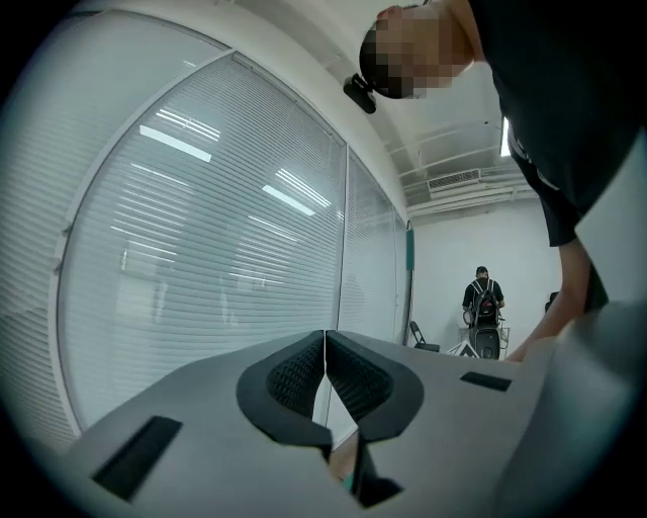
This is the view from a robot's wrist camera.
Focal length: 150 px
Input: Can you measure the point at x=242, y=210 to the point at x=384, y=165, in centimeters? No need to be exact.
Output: Approx. 204 centimeters.
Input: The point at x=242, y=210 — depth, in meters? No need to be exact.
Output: Approx. 0.47 meters.
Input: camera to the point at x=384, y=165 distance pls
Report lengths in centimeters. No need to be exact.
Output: Approx. 180 centimeters.
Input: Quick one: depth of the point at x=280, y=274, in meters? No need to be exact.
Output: Approx. 0.56 meters.
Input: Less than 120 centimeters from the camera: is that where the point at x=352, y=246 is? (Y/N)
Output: Y.
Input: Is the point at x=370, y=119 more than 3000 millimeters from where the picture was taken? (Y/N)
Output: N.
